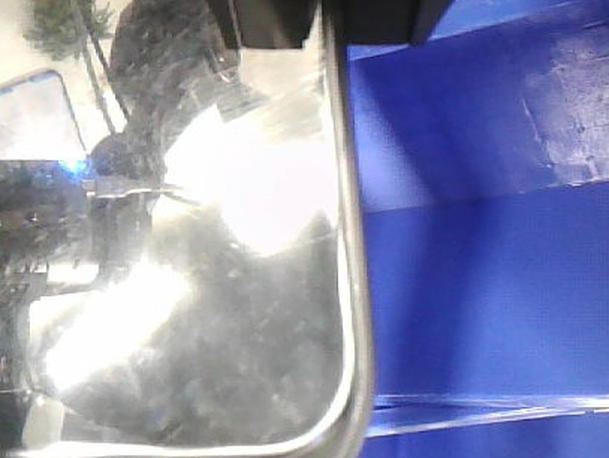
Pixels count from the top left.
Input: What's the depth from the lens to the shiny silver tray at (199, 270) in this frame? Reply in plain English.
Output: That's 15.5 centimetres.
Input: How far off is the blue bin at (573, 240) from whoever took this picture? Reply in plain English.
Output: It's 50.7 centimetres away.
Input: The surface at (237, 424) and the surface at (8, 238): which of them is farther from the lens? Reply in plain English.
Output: The surface at (8, 238) is deeper.
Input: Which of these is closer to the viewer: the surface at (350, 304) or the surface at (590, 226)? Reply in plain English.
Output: The surface at (350, 304) is in front.
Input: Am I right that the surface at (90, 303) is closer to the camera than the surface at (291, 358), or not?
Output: no
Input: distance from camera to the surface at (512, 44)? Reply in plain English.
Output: Somewhere near 44.7 centimetres.
